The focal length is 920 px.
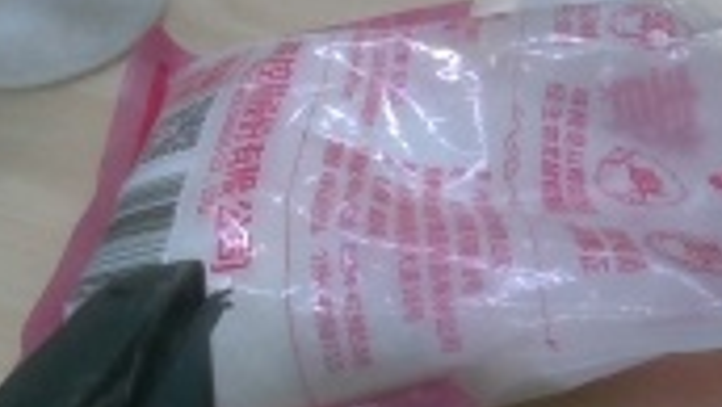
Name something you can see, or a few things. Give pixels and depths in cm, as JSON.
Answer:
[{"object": "pink-and-white plastic bag", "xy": [531, 199], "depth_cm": 18.6}]

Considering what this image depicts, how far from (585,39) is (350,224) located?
0.077 m

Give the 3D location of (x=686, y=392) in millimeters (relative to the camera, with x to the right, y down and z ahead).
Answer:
(67, 39, 182)

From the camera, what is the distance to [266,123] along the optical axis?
0.623 feet

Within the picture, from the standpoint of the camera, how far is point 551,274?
0.153m

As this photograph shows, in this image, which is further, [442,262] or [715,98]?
[715,98]

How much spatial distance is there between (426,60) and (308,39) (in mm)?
31

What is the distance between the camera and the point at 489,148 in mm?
194

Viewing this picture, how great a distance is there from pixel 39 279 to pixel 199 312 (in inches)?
6.30

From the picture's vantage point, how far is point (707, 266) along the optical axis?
0.156 metres

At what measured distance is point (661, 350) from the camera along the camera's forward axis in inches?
5.78

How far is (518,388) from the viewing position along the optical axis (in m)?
0.154

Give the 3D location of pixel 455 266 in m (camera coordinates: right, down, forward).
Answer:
(0.017, 0.011, 0.158)

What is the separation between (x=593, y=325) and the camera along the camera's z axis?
149 mm

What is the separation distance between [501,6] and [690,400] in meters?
0.109

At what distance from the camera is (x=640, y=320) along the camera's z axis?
148mm
